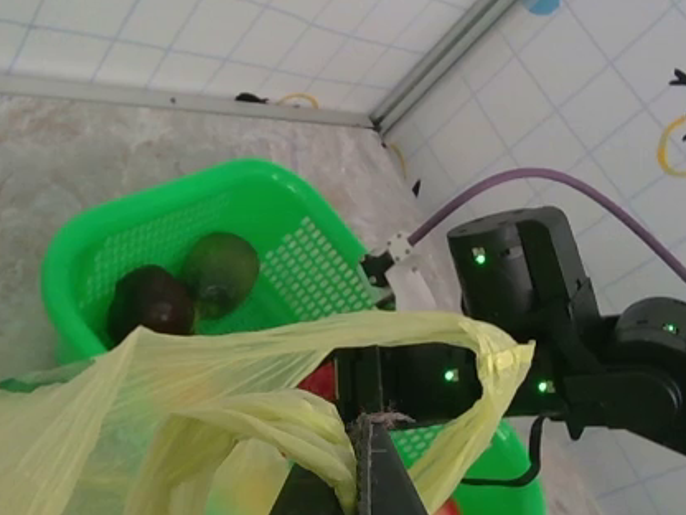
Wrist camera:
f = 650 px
The point at [140, 309] lies at roughly 0.440m from the camera.
The estimated distance from the point at [411, 271] to the point at [416, 103] is 0.503m.
The z-distance from the camera to the point at [416, 103] is 0.917m.
The range from the camera to the point at [208, 263] is 0.499m.
Of the pair the point at [411, 271] and the point at [678, 349], the one farther out is the point at [411, 271].
From where the picture was taken, the point at [502, 304] is about 0.372m away.
The distance from the camera to the point at [63, 88] is 0.591m.
The real-world distance between the point at [678, 349] and the point at [208, 263] is approximately 0.325m.
